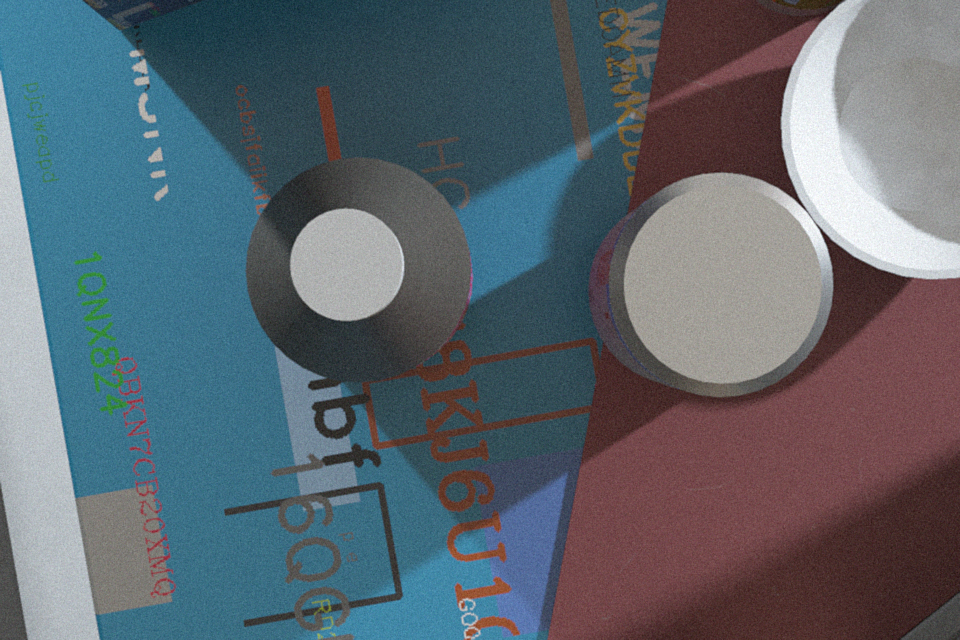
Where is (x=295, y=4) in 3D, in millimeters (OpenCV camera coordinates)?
(-65, -112, 717)

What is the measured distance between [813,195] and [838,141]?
0.104ft

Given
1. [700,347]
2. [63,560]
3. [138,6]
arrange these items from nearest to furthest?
[700,347] → [138,6] → [63,560]

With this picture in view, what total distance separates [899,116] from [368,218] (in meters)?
0.249

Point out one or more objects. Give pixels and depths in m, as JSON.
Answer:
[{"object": "bottle", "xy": [359, 270], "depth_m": 0.542}]

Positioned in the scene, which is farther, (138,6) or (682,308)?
(138,6)

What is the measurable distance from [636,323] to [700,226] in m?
0.034

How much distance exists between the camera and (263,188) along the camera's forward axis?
0.717 meters

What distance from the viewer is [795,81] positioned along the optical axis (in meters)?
0.680

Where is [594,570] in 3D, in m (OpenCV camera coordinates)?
(0.040, 0.088, 0.714)

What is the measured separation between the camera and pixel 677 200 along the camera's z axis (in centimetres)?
59.2

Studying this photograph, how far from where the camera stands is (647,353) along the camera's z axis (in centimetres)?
59.3

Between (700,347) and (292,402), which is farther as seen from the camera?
(292,402)

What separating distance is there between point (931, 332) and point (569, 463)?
13.6 centimetres

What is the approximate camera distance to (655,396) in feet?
2.344

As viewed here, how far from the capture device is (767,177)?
71.5cm

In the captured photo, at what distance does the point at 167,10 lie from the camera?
2.333 feet

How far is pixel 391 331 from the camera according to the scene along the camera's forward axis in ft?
1.882
